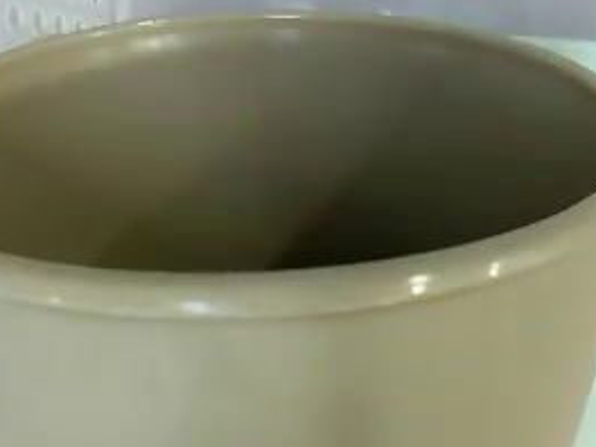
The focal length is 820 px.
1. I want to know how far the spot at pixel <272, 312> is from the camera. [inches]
2.1 in
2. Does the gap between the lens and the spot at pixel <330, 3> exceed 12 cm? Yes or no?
yes
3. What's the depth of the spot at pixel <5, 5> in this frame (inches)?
7.2 in
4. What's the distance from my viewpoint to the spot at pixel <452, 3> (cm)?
23.2 cm
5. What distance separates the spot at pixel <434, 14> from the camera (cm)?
23.3 cm
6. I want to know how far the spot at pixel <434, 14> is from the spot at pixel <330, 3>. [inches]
1.2 in
